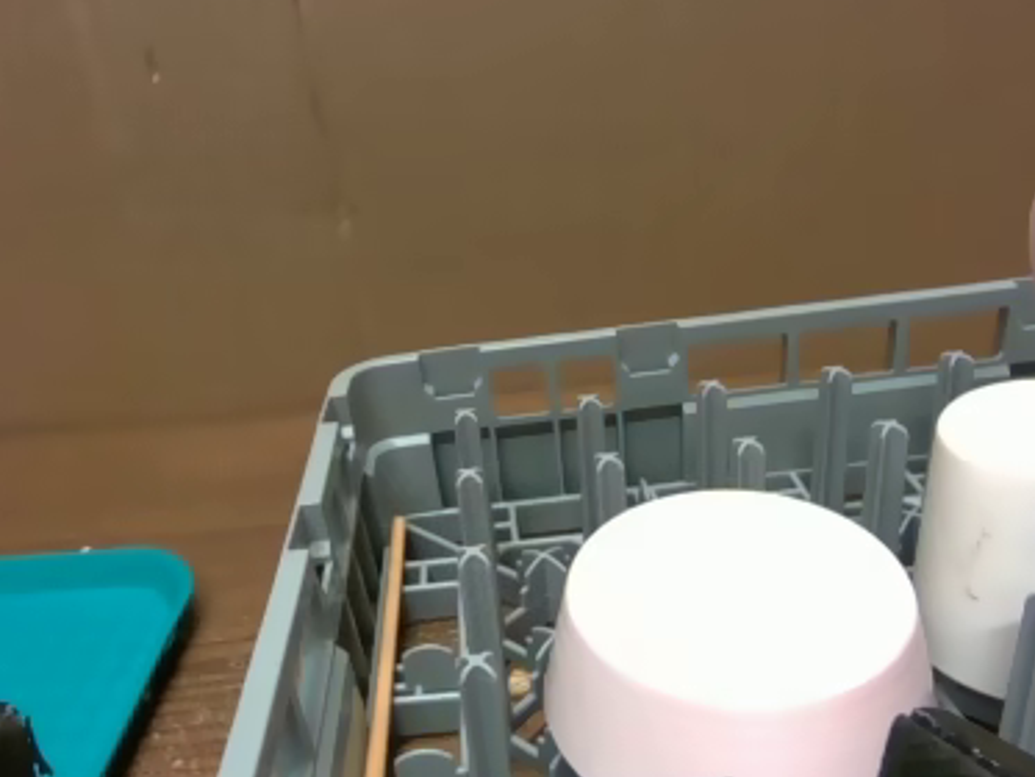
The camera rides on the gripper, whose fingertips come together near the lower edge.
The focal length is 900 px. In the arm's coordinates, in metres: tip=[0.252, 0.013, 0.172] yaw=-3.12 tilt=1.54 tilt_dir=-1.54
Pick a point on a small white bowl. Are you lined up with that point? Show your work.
Small white bowl: pixel (739, 659)
Where the gripper would land if lowered straight down: below the image
Error right in the image ~ 0.060 m
Error up in the image ~ 0.114 m
Image right, in the arm's axes = (cos(yaw), sin(yaw)) = (cos(-3.12), sin(-3.12)) = (-1.000, -0.022)
Image up, in the arm's axes = (-sin(yaw), cos(yaw)) = (0.022, -1.000)
Move = error right * image right + error up * image up = 0.060 * (-1.000, -0.022) + 0.114 * (0.022, -1.000) = (-0.057, -0.115) m
Goal = tip + move = (0.252, 0.013) + (-0.057, -0.115) = (0.195, -0.102) m
Length of the move = sqrt((-0.057)**2 + (-0.115)**2) = 0.128 m
Lined up (within 0.02 m)? 0.128 >= 0.02, so no
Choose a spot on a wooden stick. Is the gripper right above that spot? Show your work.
Wooden stick: pixel (395, 556)
Where the gripper would land if lowered straight down: below the image
Error right in the image ~ -0.055 m
Error up in the image ~ 0.289 m
Image right, in the arm's axes = (cos(yaw), sin(yaw)) = (cos(-3.12), sin(-3.12)) = (-1.000, -0.022)
Image up, in the arm's axes = (-sin(yaw), cos(yaw)) = (0.022, -1.000)
Move = error right * image right + error up * image up = -0.055 * (-1.000, -0.022) + 0.289 * (0.022, -1.000) = (0.061, -0.288) m
Goal = tip + move = (0.252, 0.013) + (0.061, -0.288) = (0.313, -0.275) m
Length of the move = sqrt(0.061**2 + (-0.288)**2) = 0.294 m
Lined up (within 0.02 m)? 0.294 >= 0.02, so no
